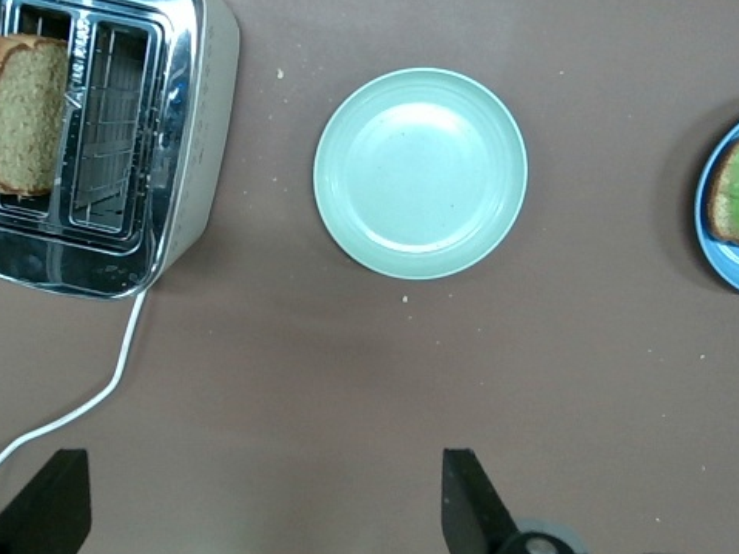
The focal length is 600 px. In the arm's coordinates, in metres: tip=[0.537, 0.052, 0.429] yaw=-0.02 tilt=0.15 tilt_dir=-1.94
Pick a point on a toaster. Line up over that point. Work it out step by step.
Toaster: pixel (193, 90)
Where the gripper would land: (316, 201)
Gap right in the image ≈ -0.076 m
Gap up in the image ≈ 0.102 m
Image right, in the arm's axes = (cos(yaw), sin(yaw)) = (cos(-0.02), sin(-0.02)) = (1.000, -0.020)
Image up, in the arm's axes = (-sin(yaw), cos(yaw)) = (0.020, 1.000)
Move = gap right × image right + gap up × image up = -0.076 × (1.000, -0.020) + 0.102 × (0.020, 1.000) = (-0.074, 0.104) m
Target = tip + move = (0.537, 0.052) + (-0.074, 0.104) = (0.463, 0.156) m
Length of the move = √((-0.074)² + 0.104²) = 0.128 m
Already lined up (within 0.02 m)? 0.128 ≥ 0.02, so no
